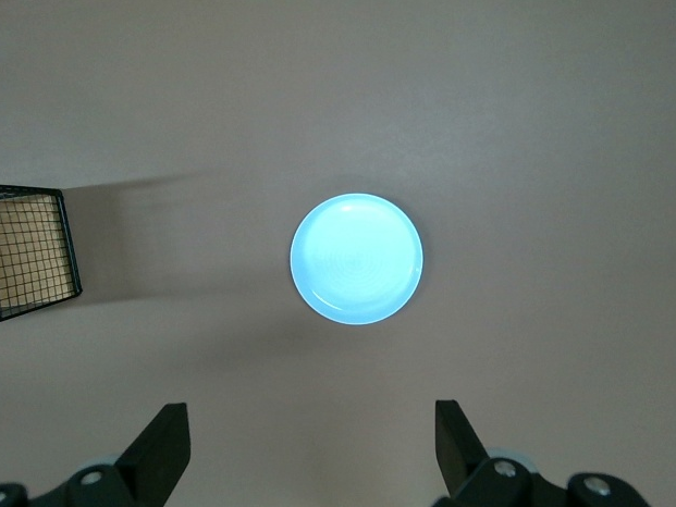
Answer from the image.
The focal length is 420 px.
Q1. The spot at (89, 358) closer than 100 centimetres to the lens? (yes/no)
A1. Yes.

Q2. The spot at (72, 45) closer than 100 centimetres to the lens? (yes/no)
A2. Yes.

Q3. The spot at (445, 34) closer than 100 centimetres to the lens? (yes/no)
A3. Yes.

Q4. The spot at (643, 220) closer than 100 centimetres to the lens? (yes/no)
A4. Yes.

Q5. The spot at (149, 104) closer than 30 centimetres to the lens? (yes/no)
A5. No.

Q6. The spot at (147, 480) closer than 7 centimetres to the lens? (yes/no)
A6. No.

